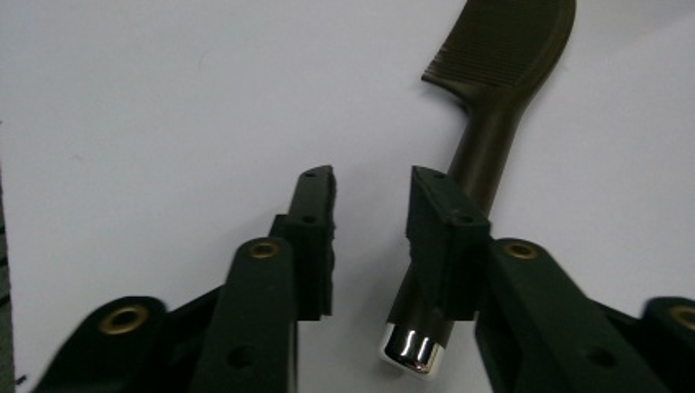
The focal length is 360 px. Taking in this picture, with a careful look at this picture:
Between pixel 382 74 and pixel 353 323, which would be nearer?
pixel 353 323

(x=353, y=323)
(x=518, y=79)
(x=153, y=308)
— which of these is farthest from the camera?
(x=518, y=79)

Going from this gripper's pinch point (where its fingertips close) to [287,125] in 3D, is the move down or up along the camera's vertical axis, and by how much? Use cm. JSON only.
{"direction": "up", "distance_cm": 3.4}

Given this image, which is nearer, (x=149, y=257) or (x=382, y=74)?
(x=149, y=257)

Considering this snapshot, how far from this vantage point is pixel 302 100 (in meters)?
0.163

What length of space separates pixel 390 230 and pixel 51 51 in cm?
20.2

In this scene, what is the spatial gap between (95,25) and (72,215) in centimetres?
11.5

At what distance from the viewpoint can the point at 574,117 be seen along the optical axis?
14.9cm

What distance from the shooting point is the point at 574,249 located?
12.6 centimetres

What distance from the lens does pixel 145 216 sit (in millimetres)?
143

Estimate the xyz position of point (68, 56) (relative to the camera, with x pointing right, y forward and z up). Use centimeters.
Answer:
(-14.6, 18.4, 7.3)

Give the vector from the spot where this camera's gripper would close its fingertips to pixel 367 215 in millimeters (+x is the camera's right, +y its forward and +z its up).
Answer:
(-2, 25, -5)

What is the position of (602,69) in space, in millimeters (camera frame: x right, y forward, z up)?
(114, 158, 57)

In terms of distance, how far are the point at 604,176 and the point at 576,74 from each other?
5.2 centimetres

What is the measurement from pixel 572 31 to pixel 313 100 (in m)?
0.128

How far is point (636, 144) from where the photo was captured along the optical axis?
142 millimetres

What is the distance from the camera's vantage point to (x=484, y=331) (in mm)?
73

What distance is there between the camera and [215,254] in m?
0.134

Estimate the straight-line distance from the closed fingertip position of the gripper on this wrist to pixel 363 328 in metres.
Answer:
0.044

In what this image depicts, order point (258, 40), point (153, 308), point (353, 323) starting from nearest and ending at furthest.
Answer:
point (153, 308), point (353, 323), point (258, 40)

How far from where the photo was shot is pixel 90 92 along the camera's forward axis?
6.81 inches

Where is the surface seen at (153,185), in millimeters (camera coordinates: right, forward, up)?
(-82, 148, 5)

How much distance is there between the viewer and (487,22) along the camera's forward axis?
0.556 ft

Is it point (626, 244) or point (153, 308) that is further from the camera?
point (626, 244)

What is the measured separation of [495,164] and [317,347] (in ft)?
0.299

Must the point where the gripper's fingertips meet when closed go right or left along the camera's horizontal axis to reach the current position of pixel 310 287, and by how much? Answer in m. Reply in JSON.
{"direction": "left", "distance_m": 0.018}

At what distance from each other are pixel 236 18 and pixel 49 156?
0.111m
